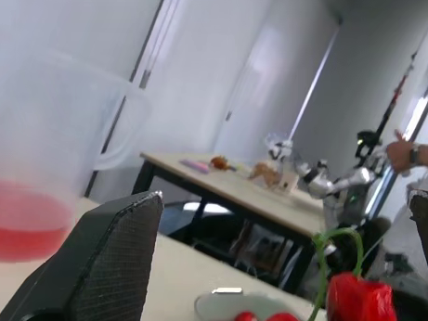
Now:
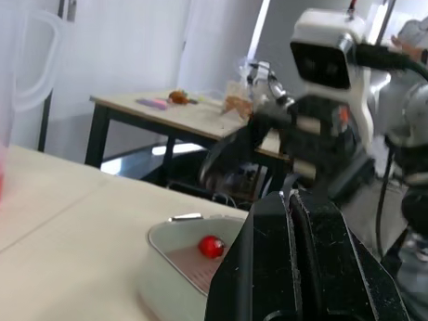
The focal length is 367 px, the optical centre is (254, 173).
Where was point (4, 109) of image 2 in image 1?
[86, 168]
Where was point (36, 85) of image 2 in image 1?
[115, 150]
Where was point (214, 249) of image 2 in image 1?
out of view
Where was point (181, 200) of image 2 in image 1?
[216, 268]
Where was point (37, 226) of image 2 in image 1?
hidden
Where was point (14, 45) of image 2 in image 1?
[108, 117]
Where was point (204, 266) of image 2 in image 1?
out of view
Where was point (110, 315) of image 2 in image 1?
out of view
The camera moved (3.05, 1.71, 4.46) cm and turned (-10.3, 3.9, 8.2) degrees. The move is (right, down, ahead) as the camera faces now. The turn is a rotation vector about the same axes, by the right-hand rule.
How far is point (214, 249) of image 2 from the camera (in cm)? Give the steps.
In image 1: out of view, so can't triangulate
Estimated depth: about 42.3 cm
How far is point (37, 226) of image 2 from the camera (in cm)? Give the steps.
In image 1: hidden, so can't triangulate
Estimated depth: about 45.3 cm
